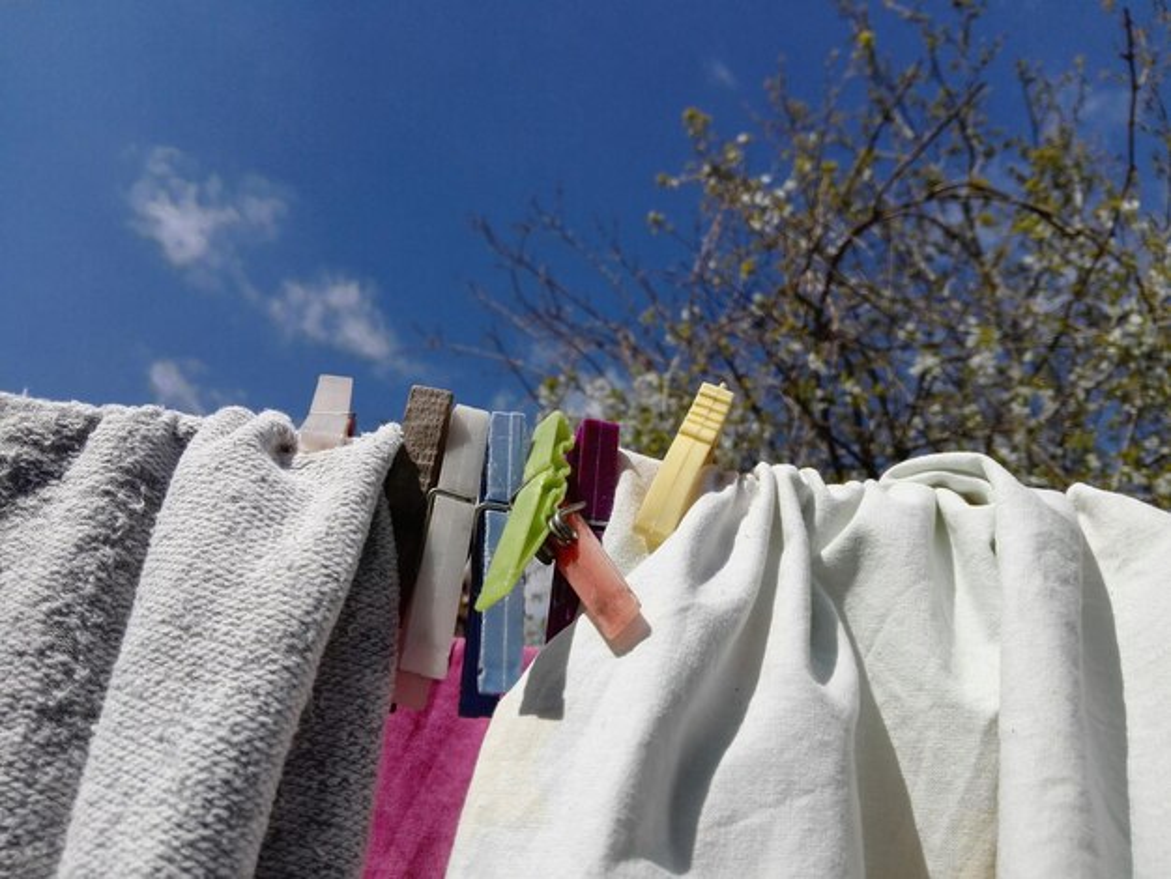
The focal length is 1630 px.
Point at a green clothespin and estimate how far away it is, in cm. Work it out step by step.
Pixel: (530, 509)
Endpoints: (481, 612), (565, 417)
Size in the image = sqrt((565 - 481)^2 + (612 - 417)^2) = 212 px
Real size ≈ 5.0 cm
Depth = focal length * real size / size in the image = 1630 * 5.0 / 212 = 38.4 cm
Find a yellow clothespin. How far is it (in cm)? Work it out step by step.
Pixel: (683, 466)
Endpoints: (648, 548), (721, 386)
Size in the image = sqrt((721 - 648)^2 + (548 - 386)^2) = 178 px
Real size ≈ 4.5 cm
Depth = focal length * real size / size in the image = 1630 * 4.5 / 178 = 41.2 cm
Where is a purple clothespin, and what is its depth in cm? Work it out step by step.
Pixel: (595, 500)
Endpoints: (550, 640), (605, 421)
Size in the image = sqrt((605 - 550)^2 + (640 - 421)^2) = 226 px
Real size ≈ 5.7 cm
Depth = focal length * real size / size in the image = 1630 * 5.7 / 226 = 41.1 cm
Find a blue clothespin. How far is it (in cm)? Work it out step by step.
Pixel: (509, 610)
Endpoints: (483, 715), (505, 412)
Size in the image = sqrt((505 - 483)^2 + (715 - 412)^2) = 304 px
Real size ≈ 7.2 cm
Depth = focal length * real size / size in the image = 1630 * 7.2 / 304 = 38.6 cm
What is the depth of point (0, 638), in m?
0.34
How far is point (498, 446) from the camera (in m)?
0.41
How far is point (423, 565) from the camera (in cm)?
38.7
